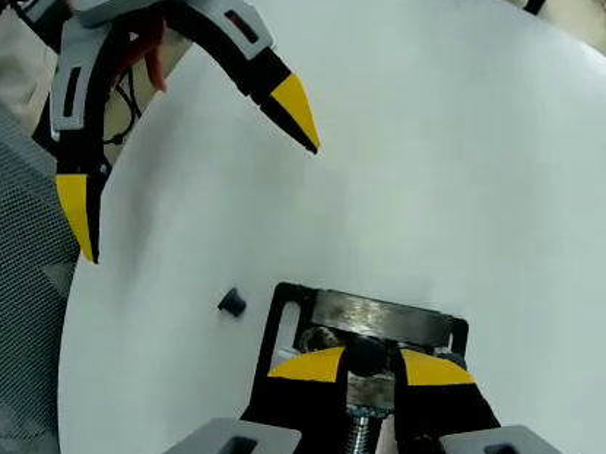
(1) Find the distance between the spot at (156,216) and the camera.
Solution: 23.2 cm
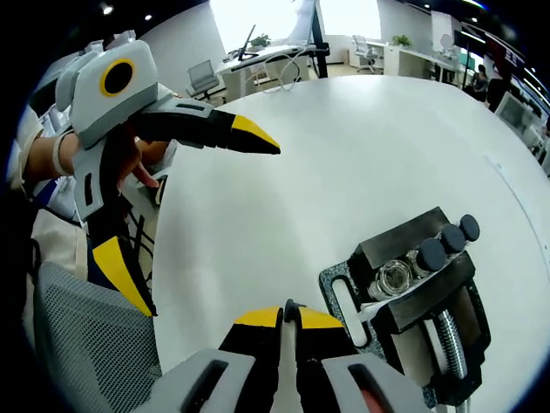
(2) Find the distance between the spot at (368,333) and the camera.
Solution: 10.0 cm
